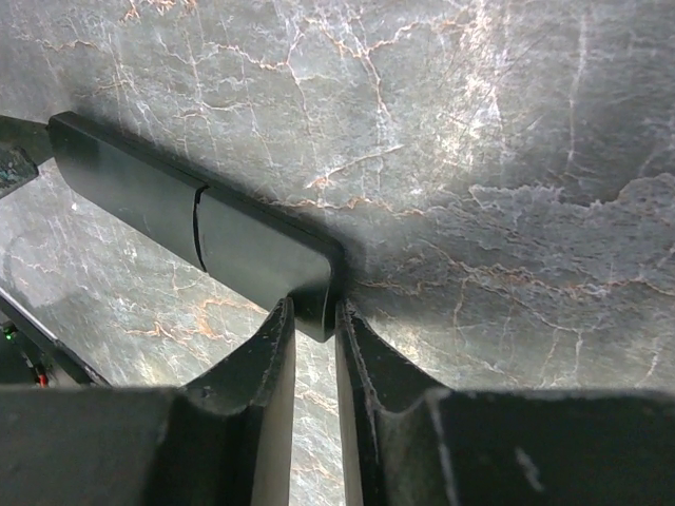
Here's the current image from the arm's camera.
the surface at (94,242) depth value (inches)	10
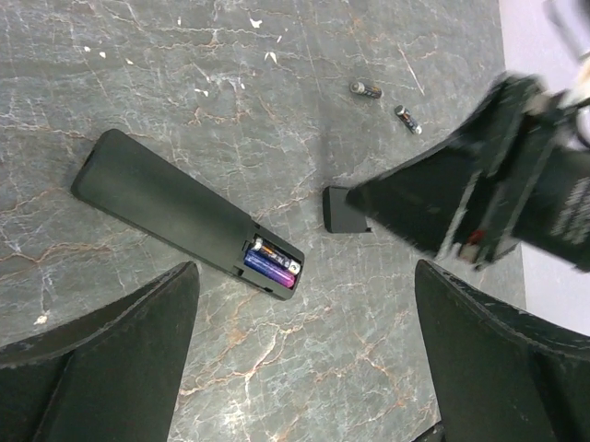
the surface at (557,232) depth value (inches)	7
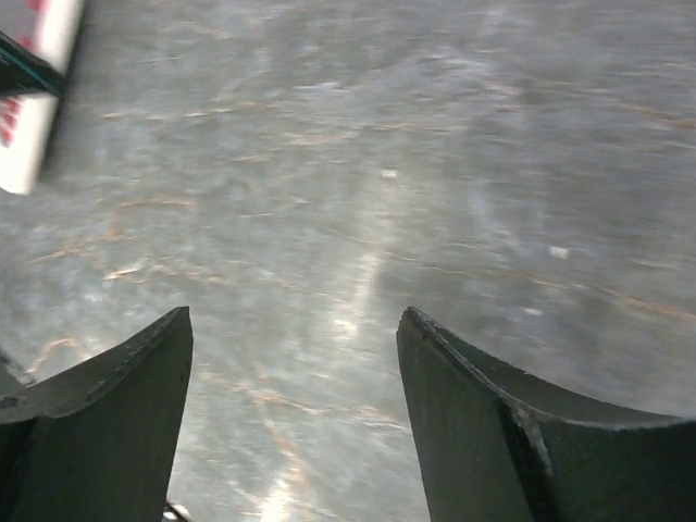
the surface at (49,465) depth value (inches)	2
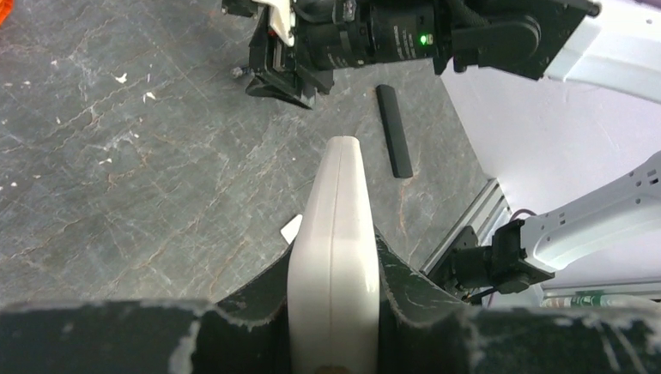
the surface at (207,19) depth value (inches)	16
